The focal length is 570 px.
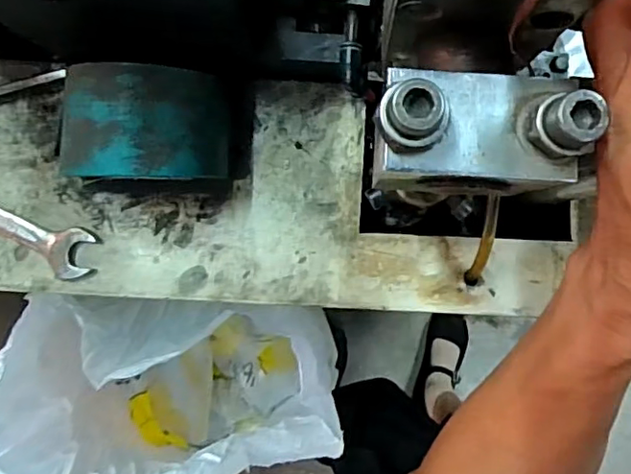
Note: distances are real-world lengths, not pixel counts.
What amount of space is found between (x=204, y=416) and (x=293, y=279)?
0.68 m

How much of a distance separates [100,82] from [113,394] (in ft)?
2.35

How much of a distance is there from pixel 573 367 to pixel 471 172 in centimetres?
10.8

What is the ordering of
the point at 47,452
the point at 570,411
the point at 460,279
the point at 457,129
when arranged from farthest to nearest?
the point at 47,452
the point at 460,279
the point at 570,411
the point at 457,129

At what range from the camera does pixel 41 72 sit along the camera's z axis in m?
0.41

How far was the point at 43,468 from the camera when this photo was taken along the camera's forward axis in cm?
65.2

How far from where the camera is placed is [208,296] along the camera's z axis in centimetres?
41.3

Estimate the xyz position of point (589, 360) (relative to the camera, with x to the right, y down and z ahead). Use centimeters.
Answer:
(11.0, 4.8, 22.5)

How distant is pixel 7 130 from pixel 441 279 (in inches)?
12.74

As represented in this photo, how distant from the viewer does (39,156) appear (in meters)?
0.42

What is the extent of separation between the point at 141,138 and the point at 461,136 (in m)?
0.22

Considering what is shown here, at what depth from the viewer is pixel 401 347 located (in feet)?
4.38

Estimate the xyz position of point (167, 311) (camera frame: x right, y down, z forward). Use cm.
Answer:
(-17.2, 8.2, 72.5)

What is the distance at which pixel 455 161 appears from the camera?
0.586ft

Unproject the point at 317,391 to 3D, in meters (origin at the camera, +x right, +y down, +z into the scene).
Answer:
(0.006, 0.145, 0.586)

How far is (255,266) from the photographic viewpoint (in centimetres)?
41.3

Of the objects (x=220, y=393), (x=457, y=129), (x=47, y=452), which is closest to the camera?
(x=457, y=129)

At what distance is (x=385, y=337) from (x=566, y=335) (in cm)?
110.4

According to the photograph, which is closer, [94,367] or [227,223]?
[227,223]

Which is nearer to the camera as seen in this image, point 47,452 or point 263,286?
point 263,286

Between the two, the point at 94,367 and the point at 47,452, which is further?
the point at 47,452

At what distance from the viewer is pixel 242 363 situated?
103.1 centimetres

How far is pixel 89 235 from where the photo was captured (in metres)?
0.41
